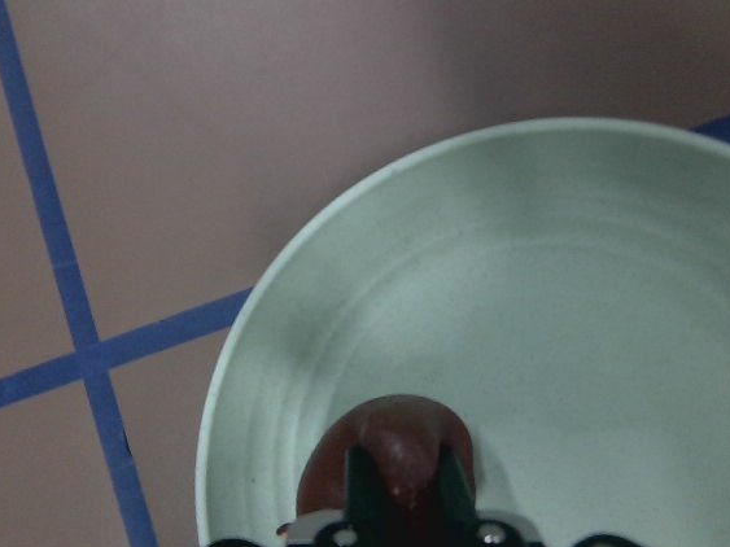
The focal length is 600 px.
1. How distant is the surface at (606, 64) from the brown bun near (384, 428) in centimeters? A rough figure will do.
approx. 14cm
2. How distant is the surface at (533, 108) from the surface at (455, 389) in centimeters? A rough figure will do.
approx. 10cm
3. How distant is the surface at (108, 217) from the surface at (489, 31) in centimeters? A rough figure will do.
approx. 15cm
4. How distant is the surface at (289, 135) from the surface at (184, 211) in centimeters? A rough figure will do.
approx. 5cm
5. In this picture, how far from the camera is the surface at (533, 108) in centimeters? A rough figure will do.
approx. 20cm
6. In terms of distance to the camera, which is greater: the brown bun near (384, 428) or the surface at (108, 217)?
the surface at (108, 217)
7. Let me know the depth of the surface at (289, 135). Give it in centimeters. A rough figure will do.
approx. 22cm
